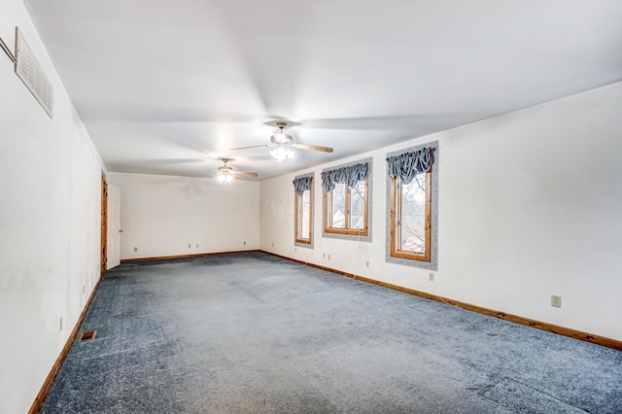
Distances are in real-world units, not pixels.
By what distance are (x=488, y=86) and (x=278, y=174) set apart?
6.58m

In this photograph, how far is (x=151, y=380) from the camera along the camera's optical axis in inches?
92.3

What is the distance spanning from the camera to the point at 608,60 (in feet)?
8.16

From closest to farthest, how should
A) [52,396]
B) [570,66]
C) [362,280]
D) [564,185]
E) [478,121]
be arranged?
1. [52,396]
2. [570,66]
3. [564,185]
4. [478,121]
5. [362,280]

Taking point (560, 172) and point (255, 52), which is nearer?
point (255, 52)

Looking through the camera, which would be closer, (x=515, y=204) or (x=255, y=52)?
(x=255, y=52)

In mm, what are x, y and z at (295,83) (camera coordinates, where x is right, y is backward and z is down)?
(-137, -2836, -1124)

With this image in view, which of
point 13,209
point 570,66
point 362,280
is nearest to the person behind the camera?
point 13,209

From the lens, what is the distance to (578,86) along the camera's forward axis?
2986 mm

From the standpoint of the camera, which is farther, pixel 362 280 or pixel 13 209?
pixel 362 280

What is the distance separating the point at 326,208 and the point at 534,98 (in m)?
4.51

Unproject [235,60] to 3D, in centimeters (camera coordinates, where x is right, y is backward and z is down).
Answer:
(-59, -244, -114)

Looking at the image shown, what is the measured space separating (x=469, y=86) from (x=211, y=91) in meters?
2.44

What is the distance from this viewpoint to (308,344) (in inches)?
118

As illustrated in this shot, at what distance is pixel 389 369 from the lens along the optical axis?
2521 mm

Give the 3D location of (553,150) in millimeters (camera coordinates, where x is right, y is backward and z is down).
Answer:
(2638, -3400, -619)

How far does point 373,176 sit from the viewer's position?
584cm

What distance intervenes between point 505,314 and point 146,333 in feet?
13.4

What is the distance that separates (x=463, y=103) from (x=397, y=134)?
1.34 metres

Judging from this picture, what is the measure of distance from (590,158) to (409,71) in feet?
7.03

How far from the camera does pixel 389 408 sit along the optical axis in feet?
6.64

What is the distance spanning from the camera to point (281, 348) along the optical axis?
9.59 feet

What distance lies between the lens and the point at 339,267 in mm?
6664
